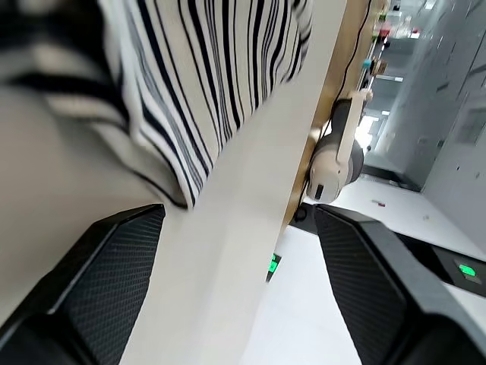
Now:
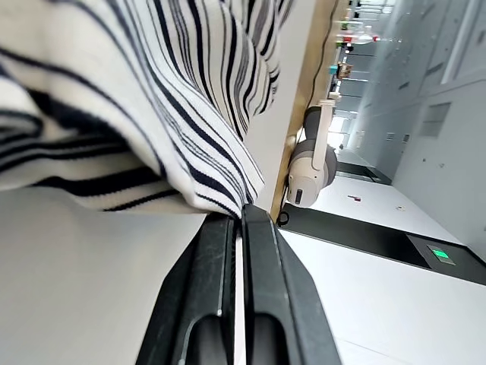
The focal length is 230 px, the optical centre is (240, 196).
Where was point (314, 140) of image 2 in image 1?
[340, 133]
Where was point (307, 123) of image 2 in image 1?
[334, 116]
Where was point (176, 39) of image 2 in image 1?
out of view
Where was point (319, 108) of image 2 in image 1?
[349, 100]
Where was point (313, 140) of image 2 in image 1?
[339, 133]
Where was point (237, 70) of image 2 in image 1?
[262, 30]
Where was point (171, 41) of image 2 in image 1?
out of view
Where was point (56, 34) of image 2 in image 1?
out of view
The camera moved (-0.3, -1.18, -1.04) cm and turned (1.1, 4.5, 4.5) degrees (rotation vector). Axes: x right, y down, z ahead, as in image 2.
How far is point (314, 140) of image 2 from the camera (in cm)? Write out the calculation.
In image 1: (340, 133)
Lens distortion: small
Without the rotation = (340, 133) rotated by (-1.1, -4.5, -4.5) degrees = (314, 133)
Shift in y = 133 - 140 = -7 px, too small to triangulate
Depth ≈ 53.9 cm
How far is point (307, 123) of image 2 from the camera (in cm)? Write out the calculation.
In image 1: (334, 116)
Lens distortion: small
Without the rotation = (334, 116) rotated by (-1.1, -4.5, -4.5) degrees = (307, 117)
Shift in y = 117 - 123 = -6 px, too small to triangulate
Depth ≈ 62.3 cm
